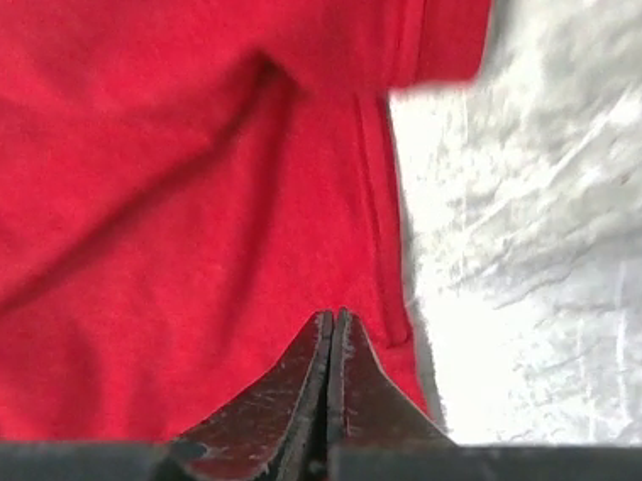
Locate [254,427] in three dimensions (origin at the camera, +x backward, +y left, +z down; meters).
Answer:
(-0.085, 0.008, 0.024)

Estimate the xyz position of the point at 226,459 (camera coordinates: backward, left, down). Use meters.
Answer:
(-0.072, 0.010, 0.023)

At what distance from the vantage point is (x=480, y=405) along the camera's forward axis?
8.30 inches

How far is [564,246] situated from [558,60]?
0.054 meters

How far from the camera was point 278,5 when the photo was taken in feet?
0.624

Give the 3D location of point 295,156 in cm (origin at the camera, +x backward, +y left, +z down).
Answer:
(-21.2, 0.8, -2.6)

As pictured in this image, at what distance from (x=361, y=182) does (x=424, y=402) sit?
75mm

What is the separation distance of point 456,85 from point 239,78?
0.065m

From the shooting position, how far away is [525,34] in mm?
188

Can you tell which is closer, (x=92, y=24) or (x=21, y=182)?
(x=92, y=24)

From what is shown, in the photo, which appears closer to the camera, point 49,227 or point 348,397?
point 348,397

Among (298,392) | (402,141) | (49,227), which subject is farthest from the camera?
(49,227)

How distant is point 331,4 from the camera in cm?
19.0

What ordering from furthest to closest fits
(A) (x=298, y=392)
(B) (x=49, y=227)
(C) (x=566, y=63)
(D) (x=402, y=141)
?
(B) (x=49, y=227)
(D) (x=402, y=141)
(C) (x=566, y=63)
(A) (x=298, y=392)

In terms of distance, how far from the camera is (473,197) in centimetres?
20.1

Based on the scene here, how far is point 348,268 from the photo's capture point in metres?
0.213

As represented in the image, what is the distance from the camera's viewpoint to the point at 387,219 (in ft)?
0.677

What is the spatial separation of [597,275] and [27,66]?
17.6 cm

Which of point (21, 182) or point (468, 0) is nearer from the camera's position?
point (468, 0)

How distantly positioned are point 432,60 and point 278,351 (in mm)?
105

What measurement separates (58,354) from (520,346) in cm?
16.0

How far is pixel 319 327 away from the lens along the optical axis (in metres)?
0.135

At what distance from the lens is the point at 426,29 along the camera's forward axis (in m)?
0.190
